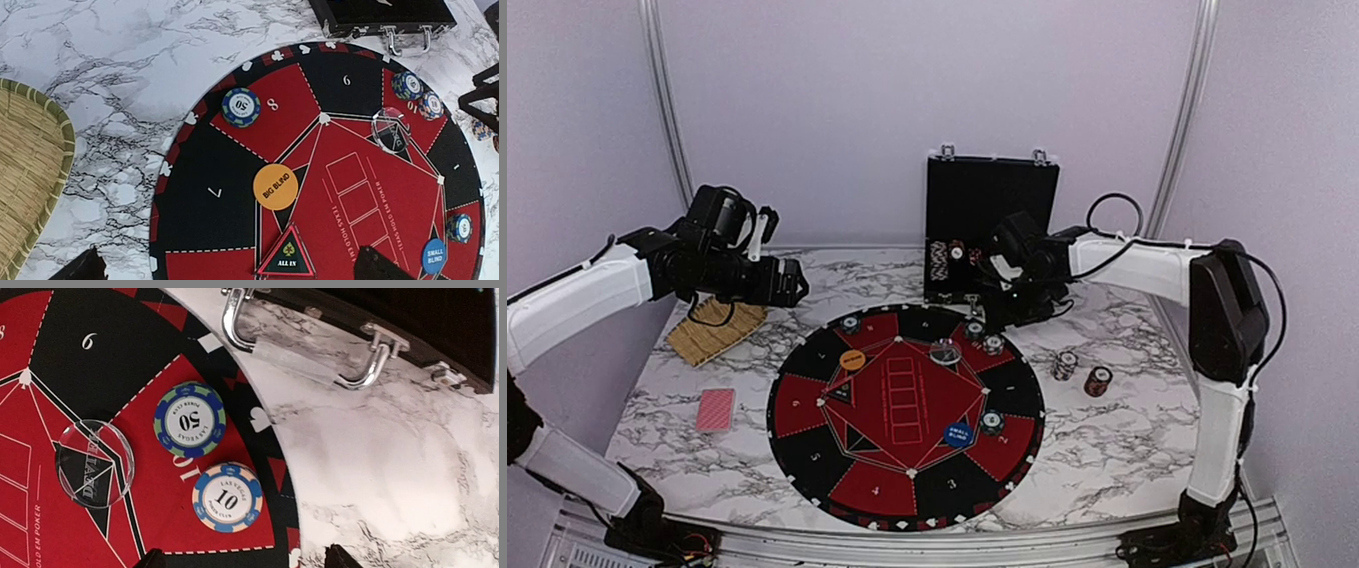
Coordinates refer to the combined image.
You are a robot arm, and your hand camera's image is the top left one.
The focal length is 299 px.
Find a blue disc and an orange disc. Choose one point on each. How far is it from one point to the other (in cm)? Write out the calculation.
Blue disc: pixel (435, 256), depth ≈ 29.4 cm
Orange disc: pixel (275, 186), depth ≈ 30.2 cm
Difference across the image ≈ 24.7 cm
Depth difference = 30.2 - 29.4 = 0.8 cm
Straight-line distance = sqrt(difference across the image^2 + depth difference^2) = sqrt(24.7^2 + 0.8^2) = 24.7 cm
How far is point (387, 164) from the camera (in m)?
0.331
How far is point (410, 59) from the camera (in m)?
0.402
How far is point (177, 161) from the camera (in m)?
0.296
